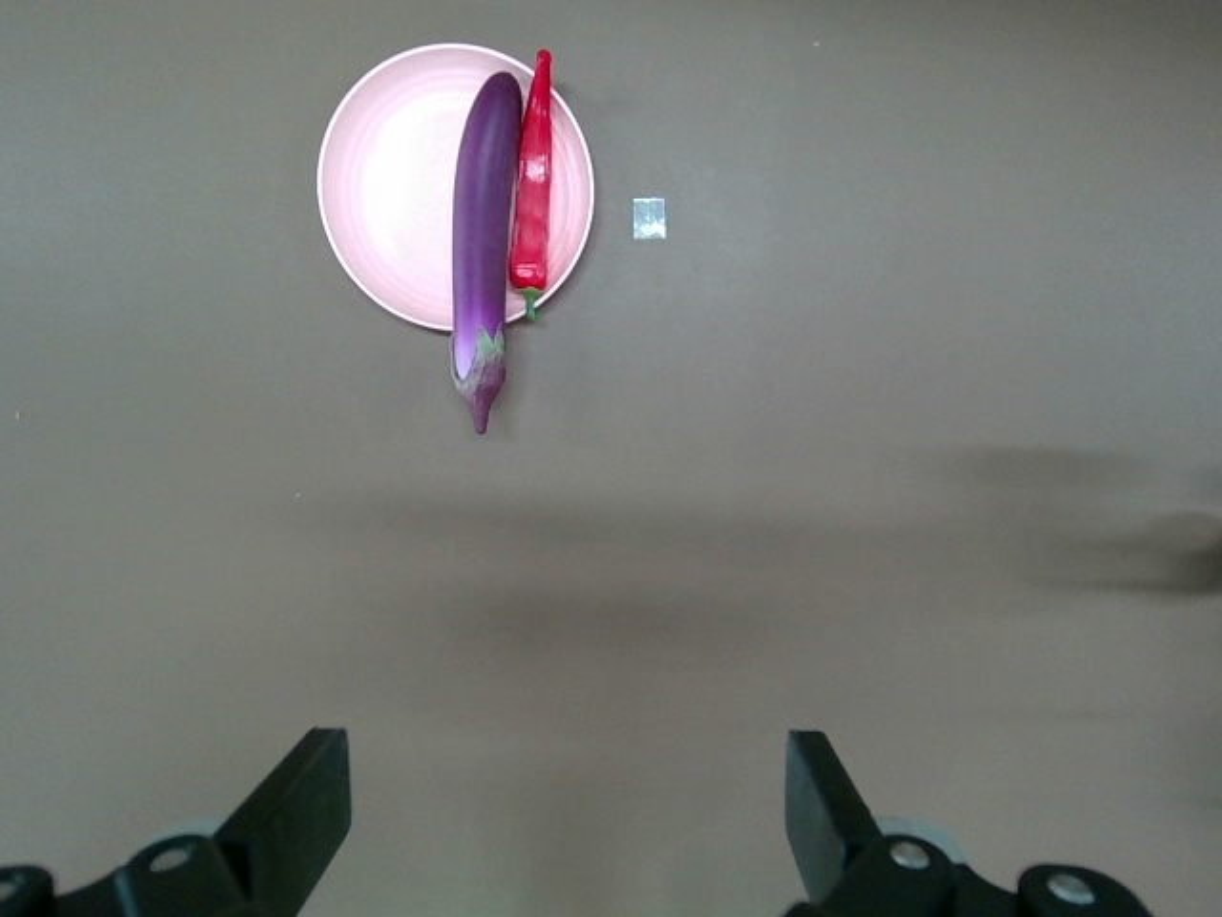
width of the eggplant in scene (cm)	3.6
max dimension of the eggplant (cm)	22.8
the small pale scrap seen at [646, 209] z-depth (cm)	55.2
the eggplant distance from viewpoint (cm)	49.6
